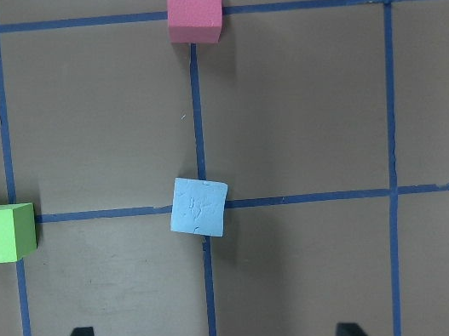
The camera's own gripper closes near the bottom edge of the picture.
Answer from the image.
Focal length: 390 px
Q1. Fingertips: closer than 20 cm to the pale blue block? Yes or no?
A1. no

